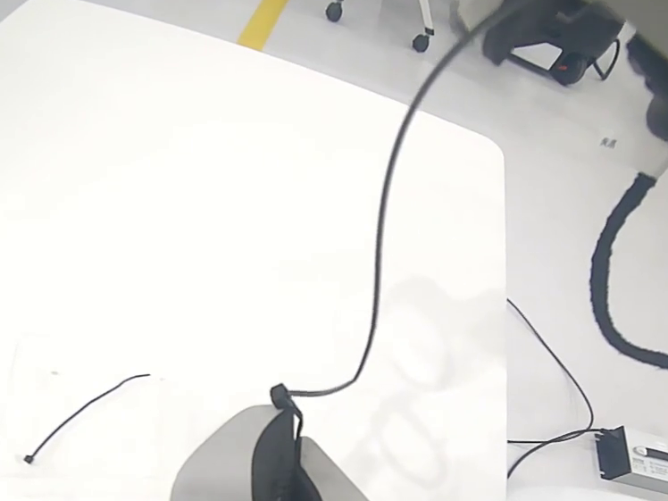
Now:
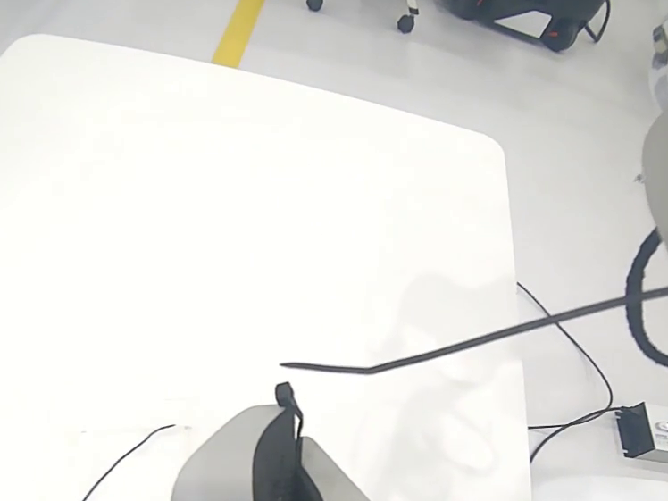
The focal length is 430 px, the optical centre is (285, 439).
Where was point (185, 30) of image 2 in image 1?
[204, 26]
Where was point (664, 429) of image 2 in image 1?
[642, 453]
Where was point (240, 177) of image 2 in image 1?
[243, 147]
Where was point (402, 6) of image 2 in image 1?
[418, 26]
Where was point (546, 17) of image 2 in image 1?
[557, 50]
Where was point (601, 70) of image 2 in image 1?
[605, 107]
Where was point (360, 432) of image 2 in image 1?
[341, 402]
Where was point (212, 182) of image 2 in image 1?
[215, 149]
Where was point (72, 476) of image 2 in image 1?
[41, 416]
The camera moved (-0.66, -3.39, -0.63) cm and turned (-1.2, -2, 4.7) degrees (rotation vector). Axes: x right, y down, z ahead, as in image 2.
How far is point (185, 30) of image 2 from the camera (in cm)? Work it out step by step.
In image 1: (204, 26)
Lens distortion: too large to triangulate
Depth ≈ 151.4 cm
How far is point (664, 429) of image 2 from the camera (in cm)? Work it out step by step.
In image 1: (642, 453)
Lens distortion: too large to triangulate
Depth ≈ 104.6 cm
